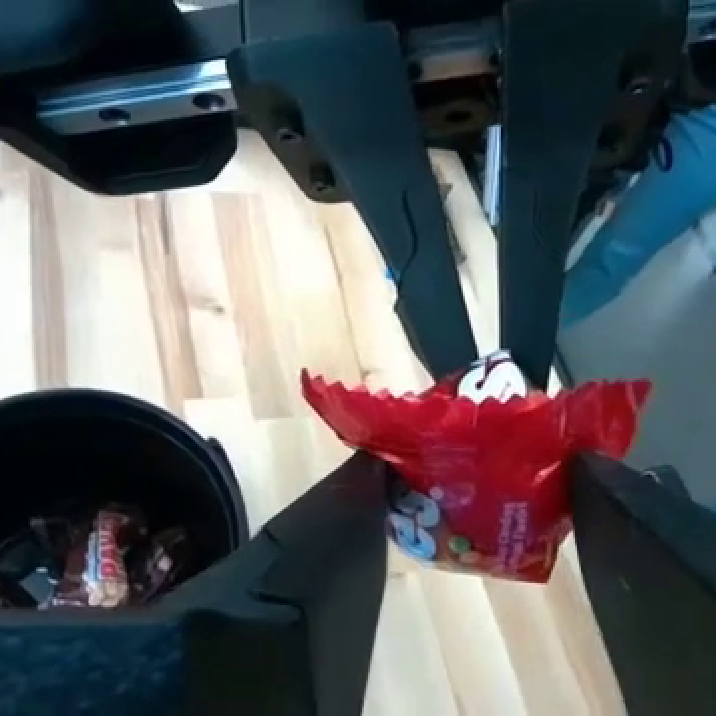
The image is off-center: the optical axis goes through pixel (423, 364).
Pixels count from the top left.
[request] Estimate where the wrapper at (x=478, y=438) is relative to the camera in 3D, returning x, y, z in millimeters with axes x right, y down, z forward.
[reply] 8, 11, 97
[request] Using camera axes x right, y down, z forward, what displacement in millimeters would take the gripper's fingertips to the black plastic cup?
[reply] -191, 22, 200
